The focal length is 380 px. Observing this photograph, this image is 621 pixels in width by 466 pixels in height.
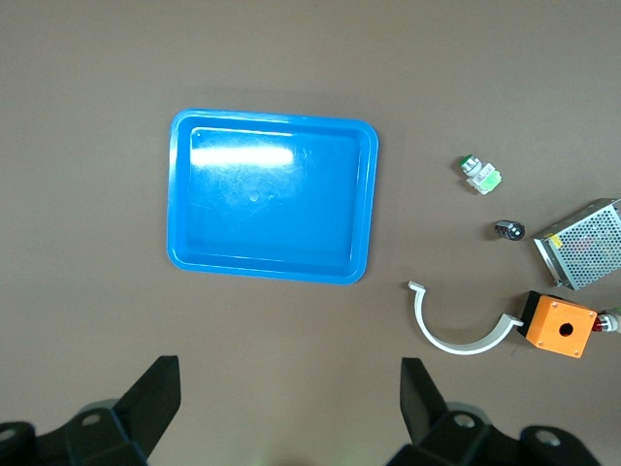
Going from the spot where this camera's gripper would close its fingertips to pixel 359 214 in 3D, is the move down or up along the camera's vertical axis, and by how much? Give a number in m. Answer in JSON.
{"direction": "up", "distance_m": 0.100}

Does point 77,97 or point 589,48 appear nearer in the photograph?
point 589,48

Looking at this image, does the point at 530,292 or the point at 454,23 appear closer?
the point at 454,23

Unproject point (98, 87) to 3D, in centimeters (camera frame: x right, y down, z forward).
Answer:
(-36.0, -25.0, 62.3)

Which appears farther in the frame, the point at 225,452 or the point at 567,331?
the point at 225,452

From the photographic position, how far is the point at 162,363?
0.465 feet

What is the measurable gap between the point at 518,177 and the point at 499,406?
1.320 ft

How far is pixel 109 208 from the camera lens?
650 millimetres

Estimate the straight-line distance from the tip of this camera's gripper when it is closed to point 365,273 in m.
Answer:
0.49

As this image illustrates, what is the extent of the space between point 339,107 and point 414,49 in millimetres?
148

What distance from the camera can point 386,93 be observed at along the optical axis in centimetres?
60.2

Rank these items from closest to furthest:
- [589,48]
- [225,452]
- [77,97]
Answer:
[589,48]
[77,97]
[225,452]

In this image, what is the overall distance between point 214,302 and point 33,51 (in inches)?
20.28

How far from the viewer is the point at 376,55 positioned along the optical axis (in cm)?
59.5

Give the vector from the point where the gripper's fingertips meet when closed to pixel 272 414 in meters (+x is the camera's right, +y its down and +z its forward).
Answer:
(-0.066, 0.262, 0.523)

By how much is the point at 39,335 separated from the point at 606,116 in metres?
1.04

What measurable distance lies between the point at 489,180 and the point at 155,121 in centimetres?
55.0

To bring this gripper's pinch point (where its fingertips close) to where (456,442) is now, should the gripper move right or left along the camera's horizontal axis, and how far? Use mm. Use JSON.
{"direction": "right", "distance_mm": 47}

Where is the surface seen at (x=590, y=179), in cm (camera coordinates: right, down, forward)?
(44.9, -9.4, 60.5)

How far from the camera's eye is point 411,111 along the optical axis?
60.4 cm

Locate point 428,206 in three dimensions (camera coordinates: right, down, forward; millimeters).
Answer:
(191, -51, 624)

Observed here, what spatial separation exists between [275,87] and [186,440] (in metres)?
0.66

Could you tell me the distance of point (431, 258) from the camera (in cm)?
63.5

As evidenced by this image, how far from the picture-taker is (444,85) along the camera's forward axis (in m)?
0.60

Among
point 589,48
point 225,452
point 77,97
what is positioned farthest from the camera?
point 225,452

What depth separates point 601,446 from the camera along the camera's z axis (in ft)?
2.18

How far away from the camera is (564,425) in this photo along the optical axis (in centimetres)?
66.2
